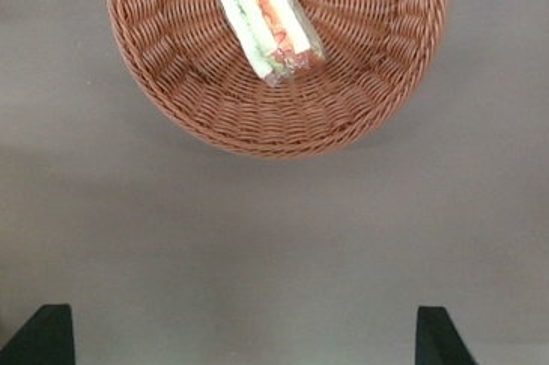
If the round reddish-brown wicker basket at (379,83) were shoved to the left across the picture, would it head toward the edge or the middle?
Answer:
The middle.
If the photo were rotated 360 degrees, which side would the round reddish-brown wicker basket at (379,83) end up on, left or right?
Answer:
Right.
